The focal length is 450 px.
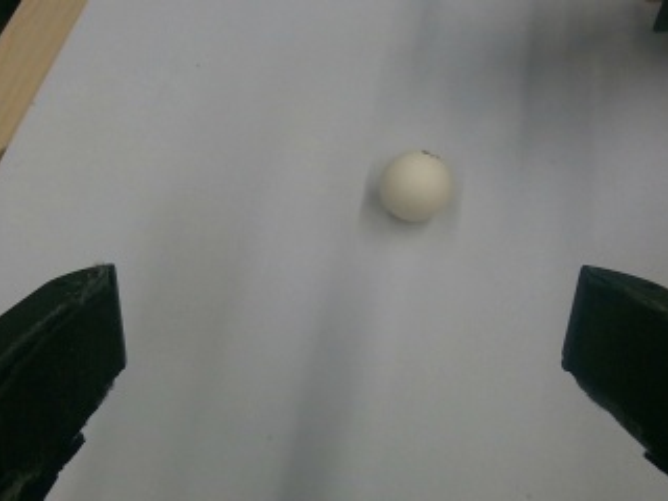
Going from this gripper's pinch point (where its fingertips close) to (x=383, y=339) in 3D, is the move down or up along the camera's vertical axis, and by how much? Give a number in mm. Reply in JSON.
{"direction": "down", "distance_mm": 42}

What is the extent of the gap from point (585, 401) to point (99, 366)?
23.3 centimetres

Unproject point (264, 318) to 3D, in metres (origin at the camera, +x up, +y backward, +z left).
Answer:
(-0.039, -0.259, 0.041)

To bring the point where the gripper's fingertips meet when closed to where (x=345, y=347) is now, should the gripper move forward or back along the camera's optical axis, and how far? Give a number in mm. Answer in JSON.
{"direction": "forward", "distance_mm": 136}

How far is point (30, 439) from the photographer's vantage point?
5.9 cm

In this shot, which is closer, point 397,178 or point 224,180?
point 397,178

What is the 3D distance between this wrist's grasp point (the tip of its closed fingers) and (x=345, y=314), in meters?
0.15

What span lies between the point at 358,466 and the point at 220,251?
0.14m

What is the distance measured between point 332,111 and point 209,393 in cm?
20.0

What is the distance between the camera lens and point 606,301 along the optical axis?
7.2 cm

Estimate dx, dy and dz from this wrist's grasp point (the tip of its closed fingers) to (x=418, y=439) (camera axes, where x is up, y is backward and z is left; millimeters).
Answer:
(-88, -116, -40)

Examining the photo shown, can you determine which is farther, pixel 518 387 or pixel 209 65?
pixel 209 65

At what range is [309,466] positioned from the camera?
22.7 centimetres

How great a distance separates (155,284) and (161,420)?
80 mm

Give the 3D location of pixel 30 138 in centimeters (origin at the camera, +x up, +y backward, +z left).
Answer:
(8.6, -32.9, 23.3)

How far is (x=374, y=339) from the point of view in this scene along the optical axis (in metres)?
0.25

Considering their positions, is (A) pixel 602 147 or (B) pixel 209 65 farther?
(B) pixel 209 65

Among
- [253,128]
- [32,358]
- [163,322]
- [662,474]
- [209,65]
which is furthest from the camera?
[209,65]

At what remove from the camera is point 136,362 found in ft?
0.83

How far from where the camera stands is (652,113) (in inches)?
11.59

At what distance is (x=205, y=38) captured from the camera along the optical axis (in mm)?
353

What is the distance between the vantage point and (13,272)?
0.932 feet

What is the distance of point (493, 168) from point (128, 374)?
9.90 inches

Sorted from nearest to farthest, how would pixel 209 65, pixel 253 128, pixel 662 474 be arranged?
pixel 662 474
pixel 253 128
pixel 209 65

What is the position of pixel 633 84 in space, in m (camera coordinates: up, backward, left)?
(0.107, -0.304, -0.192)

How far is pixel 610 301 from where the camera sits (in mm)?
71

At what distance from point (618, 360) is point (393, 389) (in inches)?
7.08
